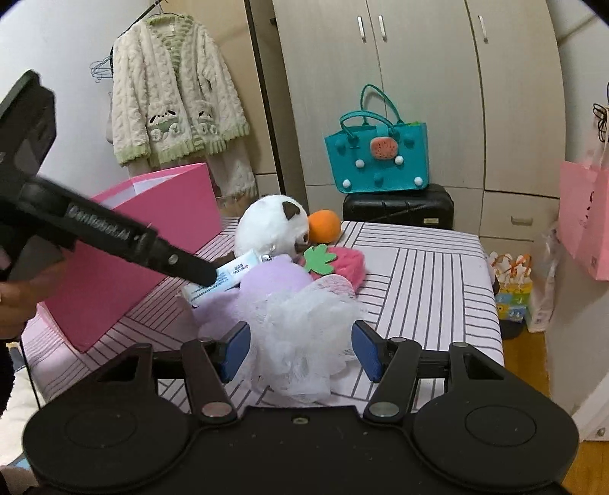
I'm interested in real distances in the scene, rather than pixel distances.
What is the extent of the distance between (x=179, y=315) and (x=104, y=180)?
147.6 cm

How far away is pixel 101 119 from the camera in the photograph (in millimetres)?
1135

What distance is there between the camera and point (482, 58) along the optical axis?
0.60m

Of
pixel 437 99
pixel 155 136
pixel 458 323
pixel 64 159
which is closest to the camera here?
pixel 458 323

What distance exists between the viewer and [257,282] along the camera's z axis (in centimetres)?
23.1

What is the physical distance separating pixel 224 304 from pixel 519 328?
117.8 cm

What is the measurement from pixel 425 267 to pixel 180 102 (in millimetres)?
1056

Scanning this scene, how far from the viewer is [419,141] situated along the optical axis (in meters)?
0.72

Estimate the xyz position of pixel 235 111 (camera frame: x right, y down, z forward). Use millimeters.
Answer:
(-266, -635, 1043)

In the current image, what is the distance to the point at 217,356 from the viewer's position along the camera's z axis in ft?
0.31

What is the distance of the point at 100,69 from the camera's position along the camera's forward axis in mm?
970

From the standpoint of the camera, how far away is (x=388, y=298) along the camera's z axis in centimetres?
24.1

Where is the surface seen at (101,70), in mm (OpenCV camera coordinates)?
(-1068, -1049, 981)

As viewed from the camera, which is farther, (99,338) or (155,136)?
(155,136)

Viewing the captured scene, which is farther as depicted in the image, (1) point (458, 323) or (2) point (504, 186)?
(2) point (504, 186)

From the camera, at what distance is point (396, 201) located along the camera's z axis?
31.79 inches

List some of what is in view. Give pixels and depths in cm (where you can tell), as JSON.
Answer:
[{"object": "white mesh pouf", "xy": [304, 338]}, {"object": "cream cardigan", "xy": [175, 88], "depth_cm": 86.4}]

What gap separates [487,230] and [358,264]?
3.158 ft
